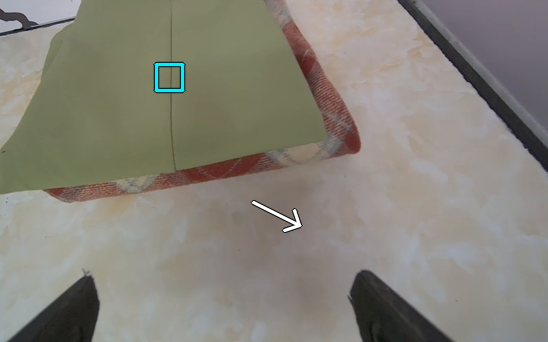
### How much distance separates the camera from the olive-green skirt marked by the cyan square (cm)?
18.3

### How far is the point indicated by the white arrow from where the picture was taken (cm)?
21.0

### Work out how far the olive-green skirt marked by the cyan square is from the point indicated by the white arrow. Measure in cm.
14.4

